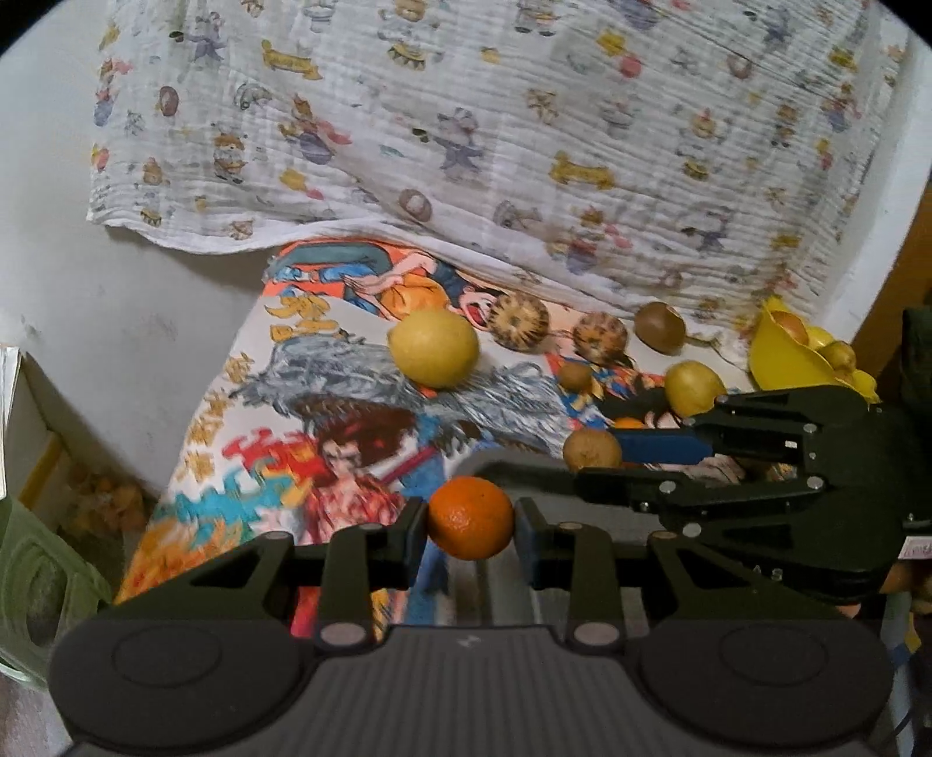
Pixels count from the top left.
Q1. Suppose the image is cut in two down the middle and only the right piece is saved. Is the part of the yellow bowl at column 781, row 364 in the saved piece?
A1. yes

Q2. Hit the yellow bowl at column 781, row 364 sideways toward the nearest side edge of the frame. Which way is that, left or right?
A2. right

